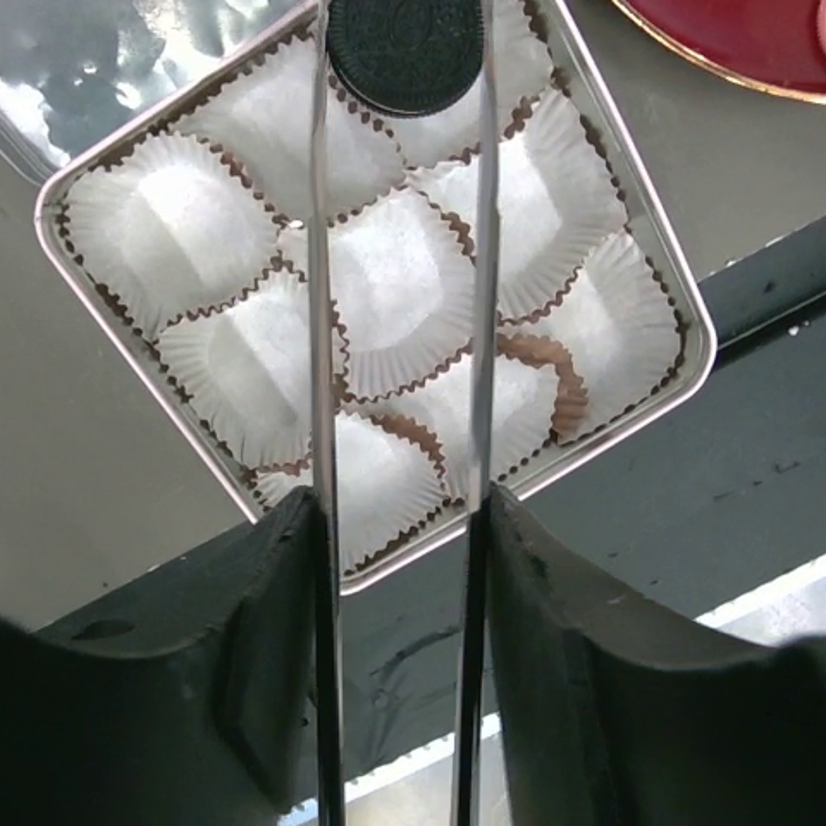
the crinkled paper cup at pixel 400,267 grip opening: 2.1 inches
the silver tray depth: 9.5 inches
